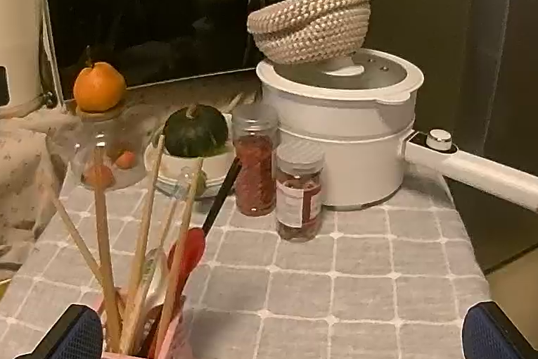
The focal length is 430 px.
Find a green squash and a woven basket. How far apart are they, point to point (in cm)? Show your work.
Green squash: at (195, 131), depth: about 61.4 cm
Woven basket: at (314, 22), depth: about 51.8 cm
Offset in the image plane: about 20.8 cm
Depth offset = 61.4 - 51.8 = 9.6 cm
Straight-line distance = sqrt(offset in the image plane^2 + depth offset^2) = sqrt(20.8^2 + 9.6^2) = 22.9 cm
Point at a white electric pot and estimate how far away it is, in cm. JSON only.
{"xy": [351, 139], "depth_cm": 53.7}
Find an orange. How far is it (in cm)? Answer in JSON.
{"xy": [98, 85], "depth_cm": 57.0}
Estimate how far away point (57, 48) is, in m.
0.606
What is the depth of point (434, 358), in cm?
39.2
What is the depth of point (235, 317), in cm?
44.7
